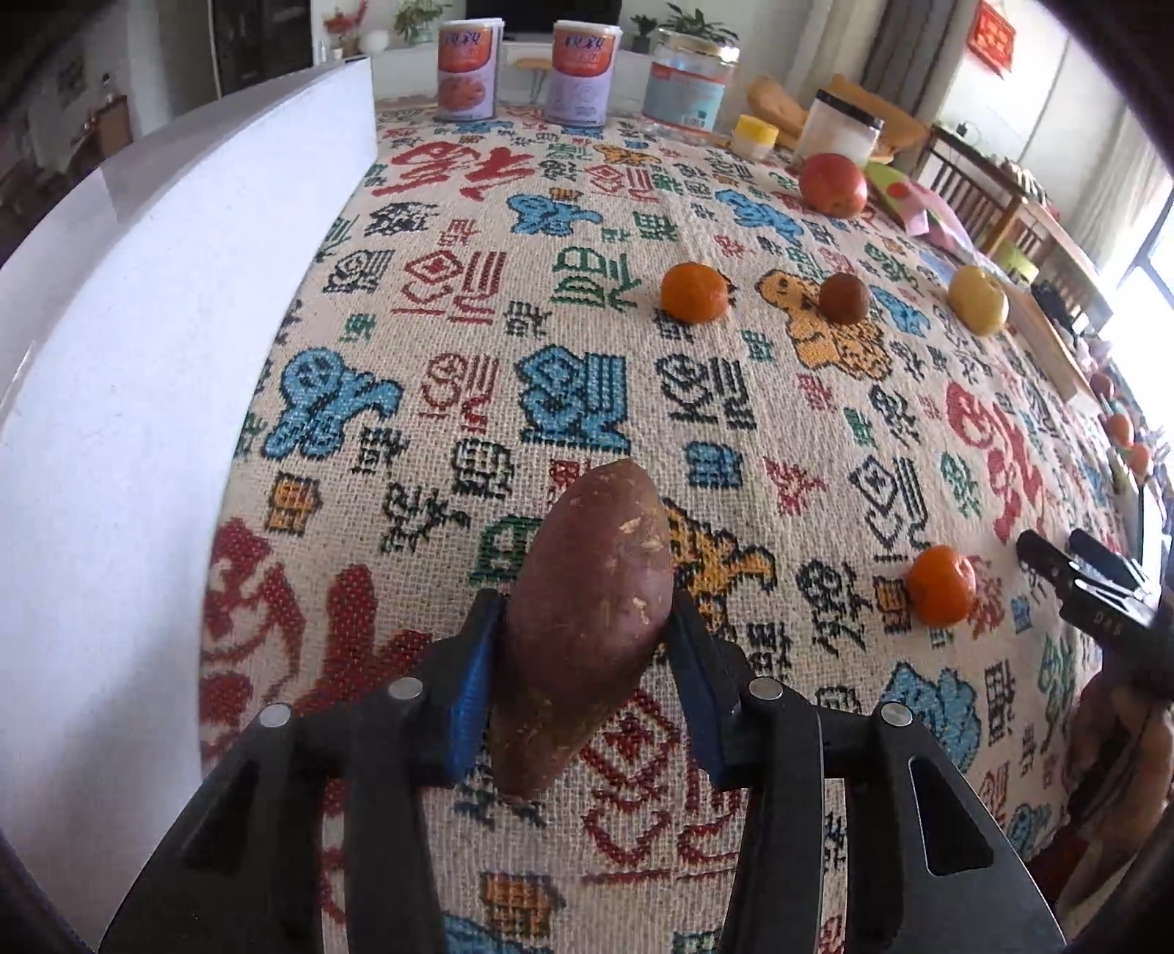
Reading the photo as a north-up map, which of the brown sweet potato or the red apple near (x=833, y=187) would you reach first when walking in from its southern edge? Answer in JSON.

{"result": "the brown sweet potato"}

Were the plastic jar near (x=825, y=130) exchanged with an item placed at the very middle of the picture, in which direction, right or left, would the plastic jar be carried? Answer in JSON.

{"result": "left"}

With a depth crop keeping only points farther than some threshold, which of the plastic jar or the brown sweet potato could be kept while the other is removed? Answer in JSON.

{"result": "the plastic jar"}

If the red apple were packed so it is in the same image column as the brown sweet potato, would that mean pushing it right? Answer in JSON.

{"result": "no"}

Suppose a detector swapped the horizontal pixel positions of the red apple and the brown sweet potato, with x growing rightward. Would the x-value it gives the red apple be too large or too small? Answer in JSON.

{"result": "too small"}

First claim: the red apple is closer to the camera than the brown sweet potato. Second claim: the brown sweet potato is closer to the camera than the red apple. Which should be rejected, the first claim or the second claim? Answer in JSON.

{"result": "the first claim"}

